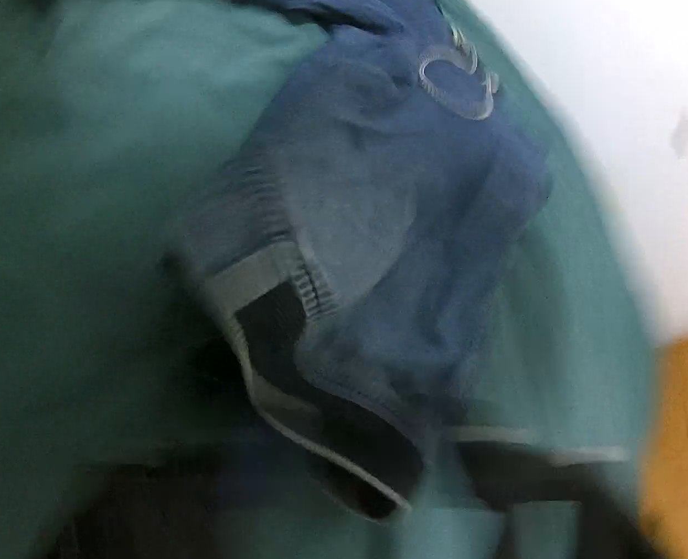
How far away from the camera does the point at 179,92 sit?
125 millimetres

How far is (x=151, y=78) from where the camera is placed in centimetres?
11.1

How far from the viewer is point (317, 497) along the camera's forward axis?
9.8 centimetres

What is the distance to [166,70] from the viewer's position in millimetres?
120

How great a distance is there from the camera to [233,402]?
0.103 m

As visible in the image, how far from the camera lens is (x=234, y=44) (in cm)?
15.2

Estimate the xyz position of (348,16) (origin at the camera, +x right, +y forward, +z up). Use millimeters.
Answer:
(2, 209, 208)

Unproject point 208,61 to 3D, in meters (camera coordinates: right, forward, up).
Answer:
(-0.071, 0.139, 0.112)

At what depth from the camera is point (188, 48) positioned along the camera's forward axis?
0.129 meters

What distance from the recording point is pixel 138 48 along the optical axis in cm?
11.0

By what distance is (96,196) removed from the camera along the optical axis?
0.327 ft
